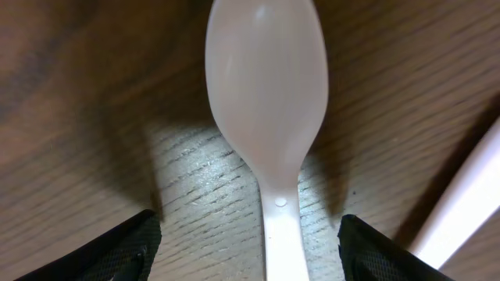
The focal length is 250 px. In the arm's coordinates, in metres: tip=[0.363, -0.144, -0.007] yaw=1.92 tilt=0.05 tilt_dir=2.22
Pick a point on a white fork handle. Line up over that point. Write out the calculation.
White fork handle: at (469, 201)
Where the gripper would land: (246, 221)
Offset right in the image: about 0.082 m
Offset up in the image: about 0.012 m
Image right, in the arm's axes = (cos(yaw), sin(yaw)) = (cos(1.92), sin(1.92)) = (-0.342, 0.940)
Image up, in the arm's axes = (-sin(yaw), cos(yaw)) = (-0.940, -0.342)
Move = offset right * image right + offset up * image up = 0.082 * (-0.342, 0.940) + 0.012 * (-0.940, -0.342) = (-0.039, 0.073) m
Target = tip + move = (0.363, -0.144) + (-0.039, 0.073) = (0.324, -0.071) m
Distance to move = sqrt((-0.039)^2 + 0.073^2) = 0.083 m
Lined up already (within 0.02 m)? 0.083 >= 0.02, so no
